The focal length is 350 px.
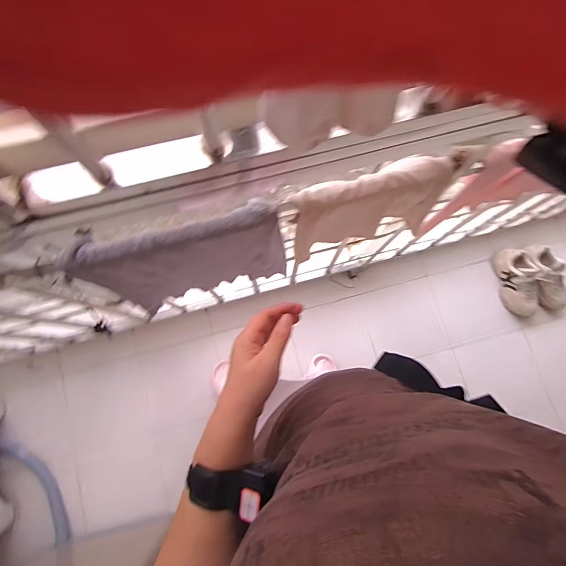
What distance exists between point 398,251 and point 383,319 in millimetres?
331

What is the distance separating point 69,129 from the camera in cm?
31.4

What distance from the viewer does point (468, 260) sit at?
4.777ft

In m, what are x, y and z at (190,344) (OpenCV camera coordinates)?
(-0.379, 0.252, 1.439)

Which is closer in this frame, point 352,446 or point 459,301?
point 352,446

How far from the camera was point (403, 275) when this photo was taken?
4.779ft

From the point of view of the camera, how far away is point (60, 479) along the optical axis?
1306 millimetres

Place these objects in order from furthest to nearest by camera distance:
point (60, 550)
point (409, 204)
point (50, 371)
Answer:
1. point (50, 371)
2. point (60, 550)
3. point (409, 204)

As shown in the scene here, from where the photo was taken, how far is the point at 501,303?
1447 millimetres

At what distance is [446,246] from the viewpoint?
1440 mm

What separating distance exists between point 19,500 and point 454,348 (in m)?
1.699

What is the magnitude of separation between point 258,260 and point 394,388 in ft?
1.435

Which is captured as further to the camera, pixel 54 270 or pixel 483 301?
pixel 483 301

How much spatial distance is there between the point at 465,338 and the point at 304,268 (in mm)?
752

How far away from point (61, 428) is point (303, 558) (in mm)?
1439

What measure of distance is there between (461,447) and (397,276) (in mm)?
1277

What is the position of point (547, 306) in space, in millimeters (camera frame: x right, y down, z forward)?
(1046, 91, 1409)

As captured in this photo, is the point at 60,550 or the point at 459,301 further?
the point at 459,301

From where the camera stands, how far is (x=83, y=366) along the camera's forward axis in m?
1.330

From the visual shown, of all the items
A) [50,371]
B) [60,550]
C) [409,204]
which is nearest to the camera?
[409,204]

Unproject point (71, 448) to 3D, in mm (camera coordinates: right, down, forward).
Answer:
(-794, 623, 1316)

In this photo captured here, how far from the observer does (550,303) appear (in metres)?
1.400

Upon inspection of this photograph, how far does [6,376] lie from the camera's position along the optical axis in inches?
51.16
